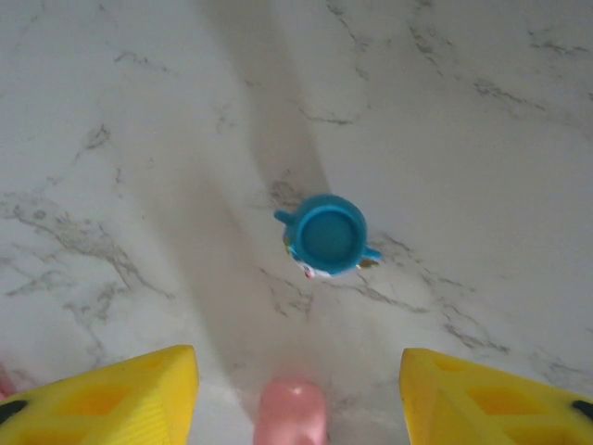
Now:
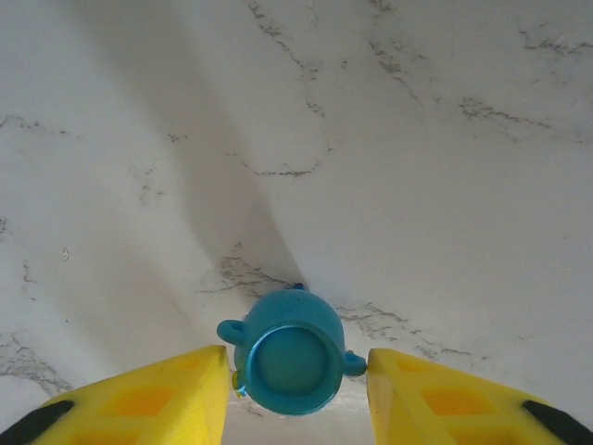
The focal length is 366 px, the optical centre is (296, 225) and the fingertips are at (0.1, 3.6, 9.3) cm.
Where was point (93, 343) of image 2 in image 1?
[160, 237]
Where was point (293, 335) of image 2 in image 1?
[332, 218]
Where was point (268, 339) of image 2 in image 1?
[313, 219]
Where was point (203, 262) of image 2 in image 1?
[257, 183]
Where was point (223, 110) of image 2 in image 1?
[290, 66]
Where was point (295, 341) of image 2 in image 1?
[332, 222]
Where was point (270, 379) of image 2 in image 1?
[312, 247]
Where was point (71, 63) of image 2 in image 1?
[180, 17]
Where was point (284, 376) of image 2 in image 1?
[323, 246]
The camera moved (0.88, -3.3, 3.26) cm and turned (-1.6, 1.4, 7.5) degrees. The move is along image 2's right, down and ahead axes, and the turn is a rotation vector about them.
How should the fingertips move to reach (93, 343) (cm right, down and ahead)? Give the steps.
Same point in image 1: (160, 237)
Lens distortion: small
Without the rotation = (160, 237) rotated by (1.6, -1.4, -7.5) degrees = (152, 245)
Disparity in y = 245 - 343 = -98 px
Pixels from centre = 245 - 225 = 20 px
Depth = (focal length * move down - pixels from centre * move ahead) / disparity = (366 * (-3.3) - 20 * 3.26) / (-98) = (-1207.8 - 65.2) / (-98) = -1273 / (-98) = 13.0 cm
Right of the camera: about -7.3 cm
Down from the camera: about 4.3 cm
From the fingertips = (right, down, depth) - fingertips = (-7.3, 4.3, 13.0) - (0.1, 3.6, 9.3) = (-7.4, 0.7, 3.7) cm
Between the fingers? no
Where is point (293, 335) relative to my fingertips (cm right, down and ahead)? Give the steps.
Same point in image 1: (332, 218)
Lens distortion: small
Without the rotation = (332, 218) rotated by (1.6, -1.4, -7.5) degrees = (321, 204)
Disparity in y = 204 - 335 = -131 px
Pixels from centre = 204 - 225 = -21 px
Depth = (focal length * move down - pixels from centre * move ahead) / disparity = (366 * (-3.3) - (-21) * 3.26) / (-131) = (-1207.8 - (-68.46)) / (-131) = -1139.34 / (-131) = 8.7 cm
Right of the camera = (x - centre x) * depth / focal length = (293 - 296) * 8.7 / 366 = -0.1 cm
Down from the camera = (y - centre y) * depth / focal length = (335 - 225) * 8.7 / 366 = 2.6 cm
From the fingertips = (right, down, depth) - fingertips = (-0.1, 2.6, 8.7) - (0.1, 3.6, 9.3) = (-0.2, -1.0, -0.6) cm
Between the fingers? maybe
